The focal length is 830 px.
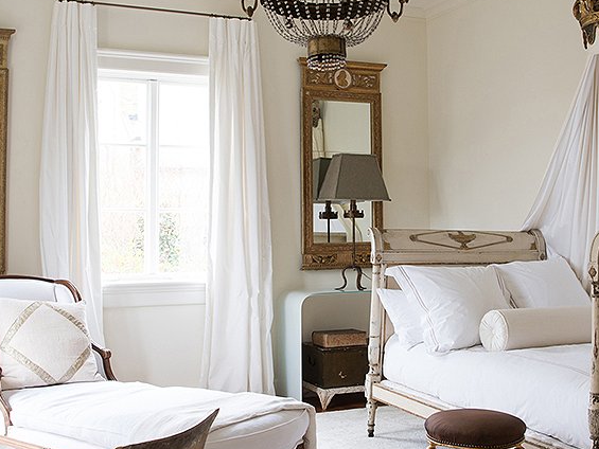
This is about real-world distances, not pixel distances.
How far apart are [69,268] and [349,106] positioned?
227cm

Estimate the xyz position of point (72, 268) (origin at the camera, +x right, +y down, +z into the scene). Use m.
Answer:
(-1.39, 0.27, 5.19)

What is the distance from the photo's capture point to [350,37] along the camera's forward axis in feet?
10.2

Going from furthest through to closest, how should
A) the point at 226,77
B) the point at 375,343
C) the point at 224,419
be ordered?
the point at 226,77, the point at 375,343, the point at 224,419

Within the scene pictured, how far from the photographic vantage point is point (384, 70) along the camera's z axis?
6147 mm

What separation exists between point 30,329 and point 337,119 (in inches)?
111

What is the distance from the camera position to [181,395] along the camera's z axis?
3662 mm

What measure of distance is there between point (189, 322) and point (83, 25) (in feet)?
6.60

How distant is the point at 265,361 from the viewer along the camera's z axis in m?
5.56

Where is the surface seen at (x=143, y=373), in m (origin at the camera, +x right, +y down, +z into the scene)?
(-1.02, 0.98, 5.48)

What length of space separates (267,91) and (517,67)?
5.60ft

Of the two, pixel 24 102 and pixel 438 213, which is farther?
pixel 438 213

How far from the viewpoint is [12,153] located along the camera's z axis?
5188 millimetres

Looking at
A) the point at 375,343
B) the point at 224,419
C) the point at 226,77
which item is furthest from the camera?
the point at 226,77

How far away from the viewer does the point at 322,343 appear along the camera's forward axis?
542 cm

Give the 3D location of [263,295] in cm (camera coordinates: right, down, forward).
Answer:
(-24, 49, 564)

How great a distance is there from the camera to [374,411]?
4680 millimetres

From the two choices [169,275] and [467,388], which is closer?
[467,388]

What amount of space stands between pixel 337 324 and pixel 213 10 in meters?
2.34

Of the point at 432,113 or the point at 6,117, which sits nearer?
the point at 6,117

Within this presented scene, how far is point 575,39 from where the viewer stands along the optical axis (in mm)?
4706

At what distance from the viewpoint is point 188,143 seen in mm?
5693

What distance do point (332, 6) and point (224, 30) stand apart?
287 centimetres
